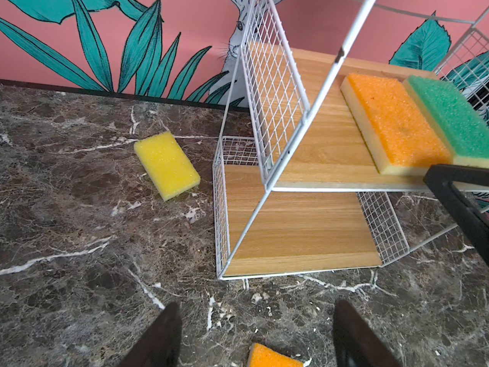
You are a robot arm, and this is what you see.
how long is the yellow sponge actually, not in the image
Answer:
The estimated length of the yellow sponge is 11.8cm.
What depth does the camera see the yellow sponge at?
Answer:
Relative to the camera, the yellow sponge sits at a depth of 45.3cm.
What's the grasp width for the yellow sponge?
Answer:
The real width of the yellow sponge is roughly 6.9cm.
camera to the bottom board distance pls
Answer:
The distance from the camera to the bottom board is 45.4cm.
